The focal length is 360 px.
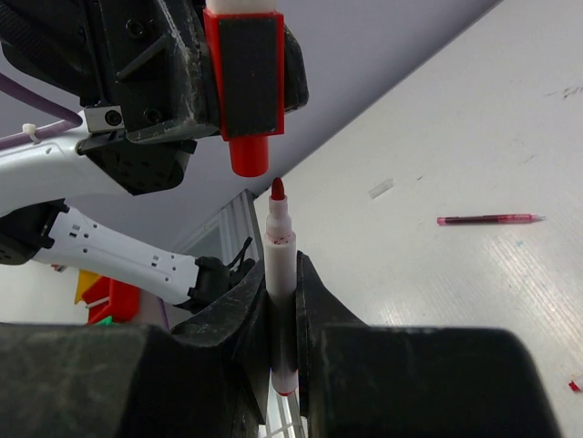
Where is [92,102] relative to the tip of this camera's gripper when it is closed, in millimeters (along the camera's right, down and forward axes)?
(-122, -89, 69)

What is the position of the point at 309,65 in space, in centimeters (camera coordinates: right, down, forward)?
(2.0, -28.1, 66.1)

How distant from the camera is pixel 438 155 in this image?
1.785 ft

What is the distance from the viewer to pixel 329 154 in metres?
0.708

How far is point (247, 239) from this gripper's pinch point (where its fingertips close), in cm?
56.5

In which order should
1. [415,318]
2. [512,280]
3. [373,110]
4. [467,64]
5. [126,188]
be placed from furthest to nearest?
[373,110], [467,64], [415,318], [512,280], [126,188]

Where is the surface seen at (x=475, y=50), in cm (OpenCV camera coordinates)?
(29.8, -27.8, 59.4)

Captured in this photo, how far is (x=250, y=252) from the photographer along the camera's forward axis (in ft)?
2.347

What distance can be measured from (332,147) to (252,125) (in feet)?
2.145

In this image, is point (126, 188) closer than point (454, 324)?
Yes

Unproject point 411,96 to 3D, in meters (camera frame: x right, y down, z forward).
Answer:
(0.203, -0.216, 0.639)

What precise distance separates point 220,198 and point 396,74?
0.462 m

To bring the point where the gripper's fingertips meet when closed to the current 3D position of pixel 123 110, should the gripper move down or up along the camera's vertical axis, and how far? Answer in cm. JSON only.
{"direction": "up", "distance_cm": 5.7}

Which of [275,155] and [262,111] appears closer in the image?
[262,111]

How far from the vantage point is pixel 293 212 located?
696 millimetres

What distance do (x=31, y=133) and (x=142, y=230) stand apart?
0.577 meters

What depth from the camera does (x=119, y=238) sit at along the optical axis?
467 mm

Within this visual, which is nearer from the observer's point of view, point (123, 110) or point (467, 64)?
point (123, 110)

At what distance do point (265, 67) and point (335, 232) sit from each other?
543 mm

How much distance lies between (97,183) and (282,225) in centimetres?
24.9

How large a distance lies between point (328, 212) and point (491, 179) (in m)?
0.264

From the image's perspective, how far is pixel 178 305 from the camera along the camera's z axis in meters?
0.520

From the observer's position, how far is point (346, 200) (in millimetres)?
621

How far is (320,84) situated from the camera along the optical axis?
69.1 centimetres

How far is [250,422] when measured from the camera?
76 millimetres

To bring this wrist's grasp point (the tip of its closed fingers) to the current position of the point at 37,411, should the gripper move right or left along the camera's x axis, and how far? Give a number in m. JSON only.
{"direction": "left", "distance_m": 0.016}

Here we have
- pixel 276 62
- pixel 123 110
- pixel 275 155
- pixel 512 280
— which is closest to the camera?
pixel 276 62
